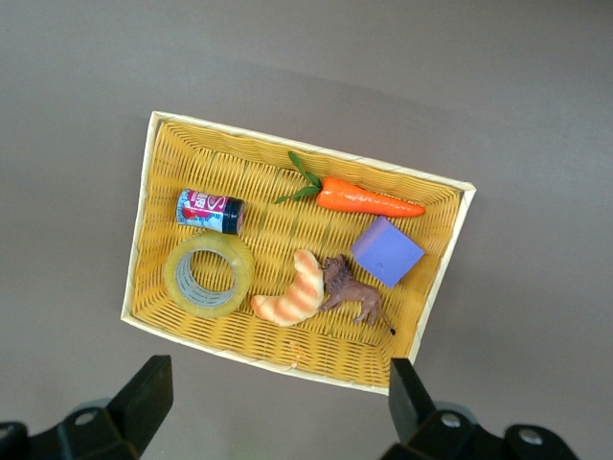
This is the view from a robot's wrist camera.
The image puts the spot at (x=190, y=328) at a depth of 50.1 cm.
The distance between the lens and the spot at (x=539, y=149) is 47.8 cm.
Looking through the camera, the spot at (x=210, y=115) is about 49.1 cm away.
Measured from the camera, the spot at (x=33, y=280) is 55.0 cm away.
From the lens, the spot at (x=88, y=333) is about 56.2 cm away.
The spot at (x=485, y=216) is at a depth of 49.7 cm.
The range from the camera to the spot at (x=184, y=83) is 48.5 cm.
